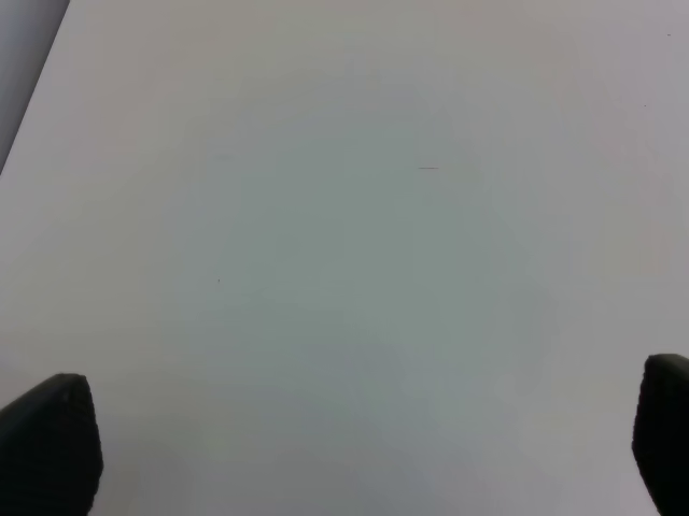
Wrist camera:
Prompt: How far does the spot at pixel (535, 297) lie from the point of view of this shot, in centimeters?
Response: Its depth is about 39.1 cm.

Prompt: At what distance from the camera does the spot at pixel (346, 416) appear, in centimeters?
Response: Somewhere near 35.7 cm.

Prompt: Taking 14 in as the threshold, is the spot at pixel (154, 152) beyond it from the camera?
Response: yes

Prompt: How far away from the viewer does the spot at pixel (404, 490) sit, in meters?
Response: 0.337 m.

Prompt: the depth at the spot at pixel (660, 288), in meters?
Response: 0.393 m.

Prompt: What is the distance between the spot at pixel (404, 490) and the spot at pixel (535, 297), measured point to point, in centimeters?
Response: approx 13.8 cm

